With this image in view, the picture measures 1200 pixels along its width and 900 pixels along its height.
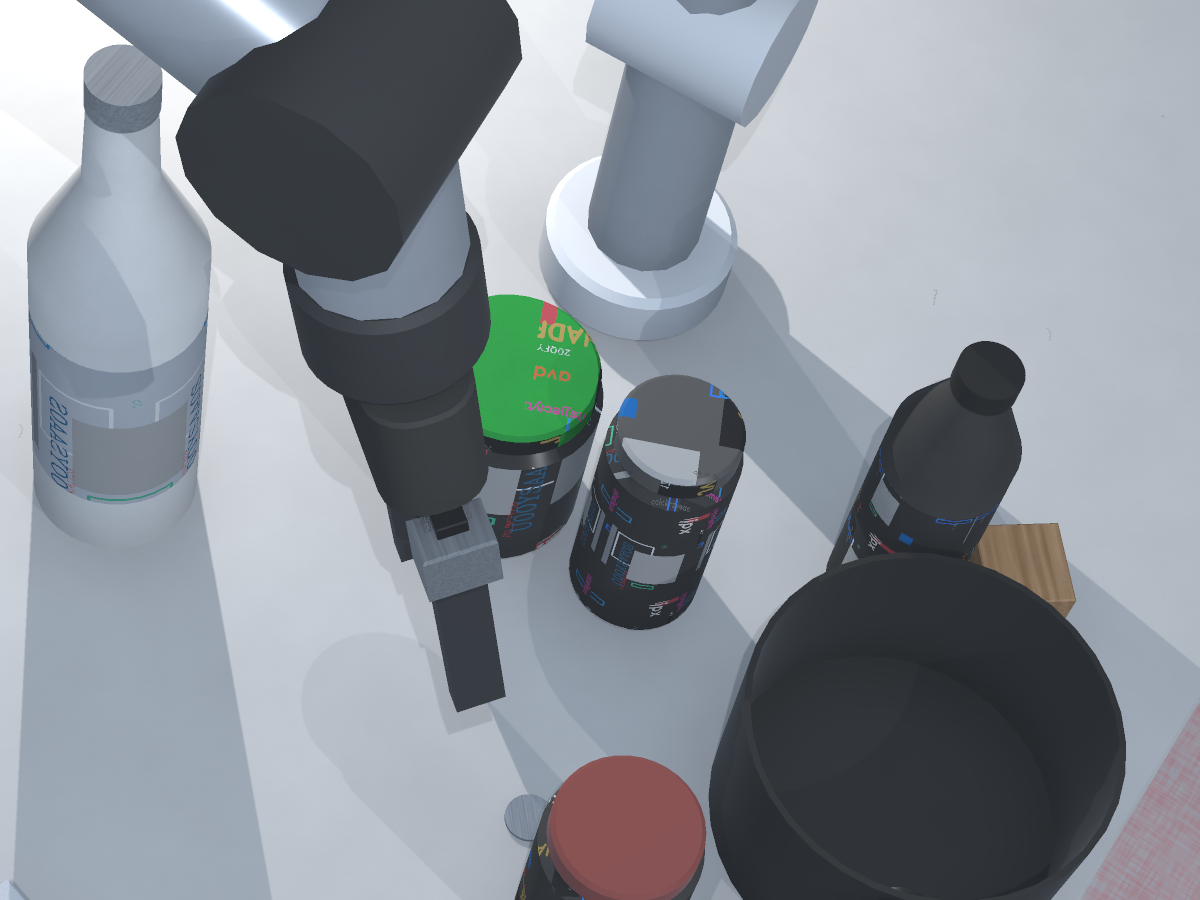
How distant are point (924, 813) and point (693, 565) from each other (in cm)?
15.8

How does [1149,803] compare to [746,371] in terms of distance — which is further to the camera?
[1149,803]

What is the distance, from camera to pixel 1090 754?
4.161 ft

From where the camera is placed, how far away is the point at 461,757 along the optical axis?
128.7 centimetres

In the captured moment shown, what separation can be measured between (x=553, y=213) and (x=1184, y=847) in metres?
0.979

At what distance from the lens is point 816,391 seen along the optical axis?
142.3 cm

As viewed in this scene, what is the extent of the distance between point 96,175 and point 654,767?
0.334m

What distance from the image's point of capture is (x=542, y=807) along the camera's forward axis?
1.278 meters

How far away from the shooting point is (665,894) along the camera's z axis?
1.155 metres

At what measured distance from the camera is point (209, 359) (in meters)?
1.377

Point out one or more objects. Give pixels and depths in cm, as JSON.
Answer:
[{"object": "bottle", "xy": [117, 322], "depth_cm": 115.8}]

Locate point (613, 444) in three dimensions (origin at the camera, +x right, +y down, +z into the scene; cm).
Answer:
(0.6, -0.2, 124.4)

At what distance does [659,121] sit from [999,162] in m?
0.284

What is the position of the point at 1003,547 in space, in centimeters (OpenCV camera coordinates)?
(19.1, 4.6, 134.0)

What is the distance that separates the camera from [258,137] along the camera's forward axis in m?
0.788

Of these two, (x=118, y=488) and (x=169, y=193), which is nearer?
(x=169, y=193)

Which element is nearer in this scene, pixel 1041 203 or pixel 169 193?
pixel 169 193

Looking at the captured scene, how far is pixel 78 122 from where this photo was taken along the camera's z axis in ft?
4.721
